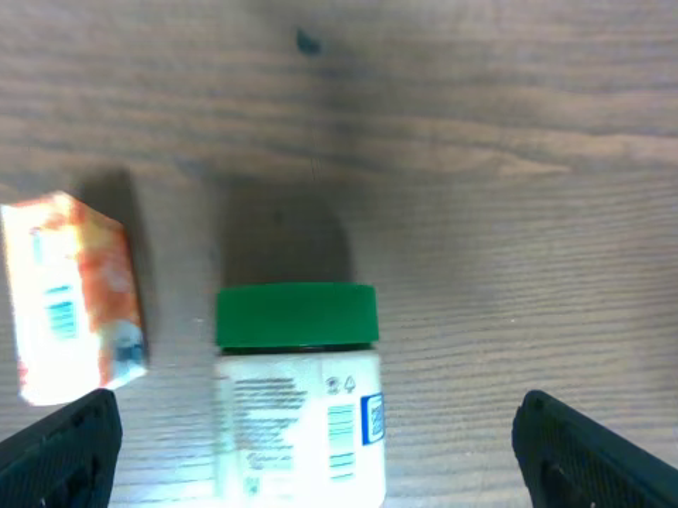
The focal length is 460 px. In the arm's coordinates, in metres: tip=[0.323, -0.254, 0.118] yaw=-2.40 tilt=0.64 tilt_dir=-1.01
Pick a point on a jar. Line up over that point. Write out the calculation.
Jar: pixel (300, 397)
Where the gripper would land: (287, 385)
Error right in the picture ≈ 0.004 m
Error up in the picture ≈ -0.004 m
Picture right, in the arm's axes = (cos(yaw), sin(yaw)) = (cos(-2.40), sin(-2.40)) = (-0.737, -0.675)
Picture up, in the arm's axes = (-sin(yaw), cos(yaw)) = (0.675, -0.737)
Move = error right * picture right + error up * picture up = 0.004 * (-0.737, -0.675) + (-0.004) * (0.675, -0.737) = (-0.006, 0.000) m
New position = tip + move = (0.323, -0.254) + (-0.006, 0.000) = (0.317, -0.254) m
Length of the move = sqrt((-0.006)^2 + 0.000^2) = 0.006 m
Lined up to begin with (within 0.02 m)? 0.006 < 0.02, so yes
